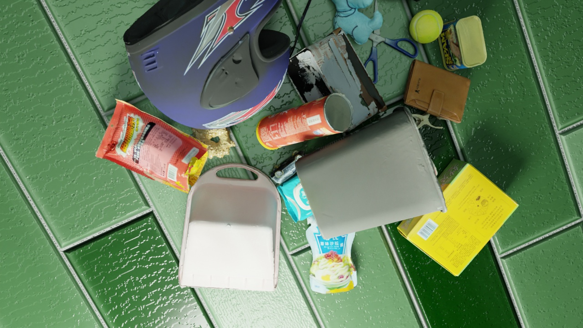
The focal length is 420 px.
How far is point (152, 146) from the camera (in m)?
0.790
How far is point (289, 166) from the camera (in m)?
0.875
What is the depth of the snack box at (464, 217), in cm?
92.5
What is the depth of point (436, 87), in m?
0.865
